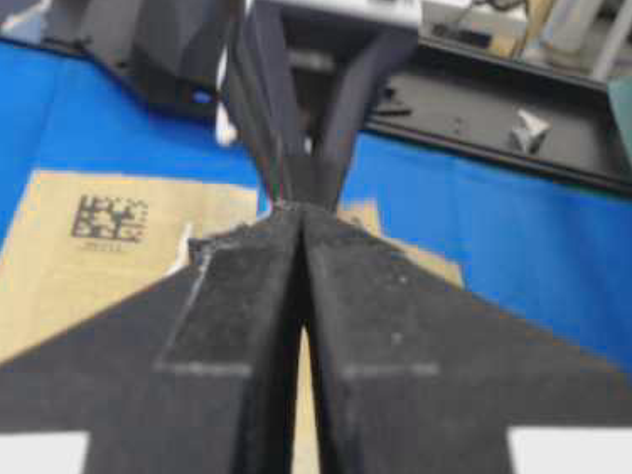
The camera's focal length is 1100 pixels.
Is the distance from the camera to the spot at (49,184) smaller than the distance from the camera to the spot at (427,147)?
Options: No | Yes
Yes
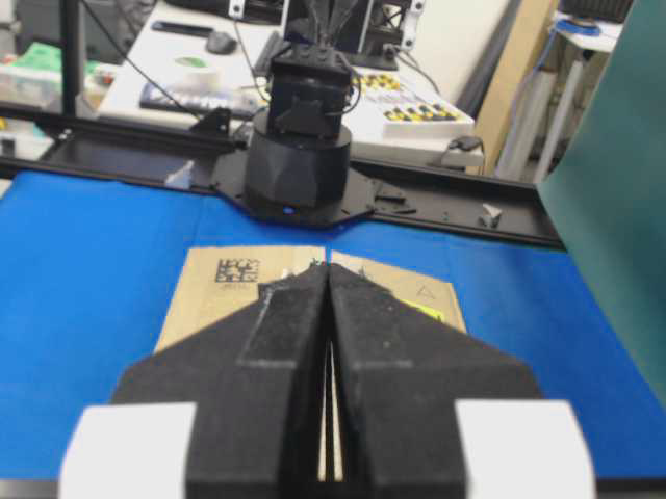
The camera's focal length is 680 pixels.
Is the distance from the camera to the spot at (47,79) smaller than the distance from the camera to the spot at (219,298)?
Options: No | Yes
No
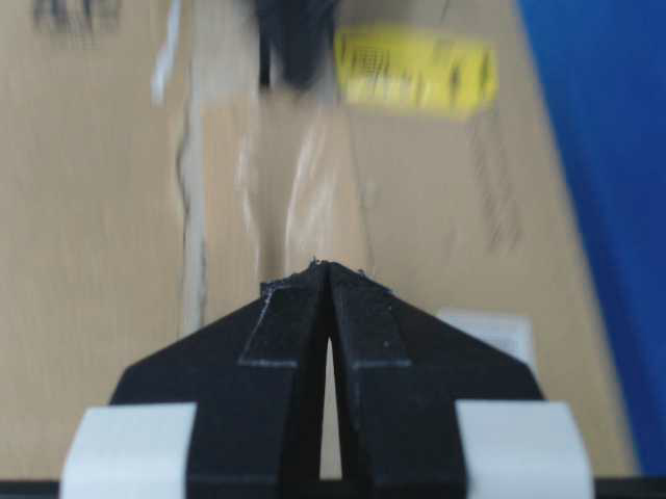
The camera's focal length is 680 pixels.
Is the distance from the camera to the spot at (657,257) smaller than the distance from the camera to the spot at (414,401)?
Options: No | Yes
No
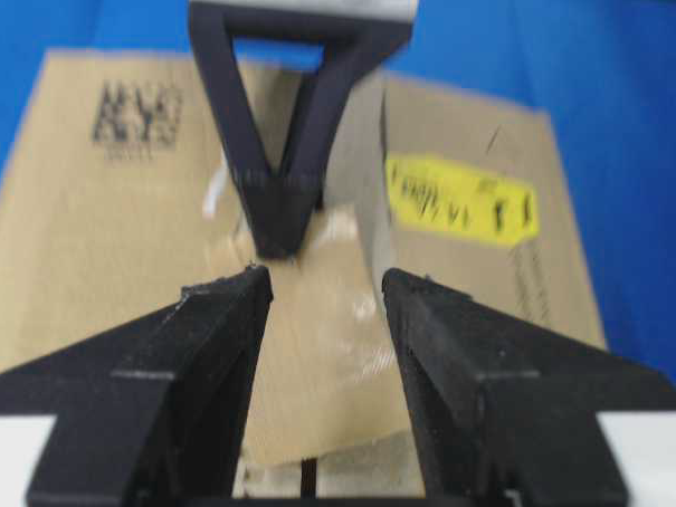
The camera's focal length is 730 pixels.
Is the distance from the camera to the spot at (116,16) smaller than the distance from the camera to the spot at (124,128)?
Options: Yes | No
No
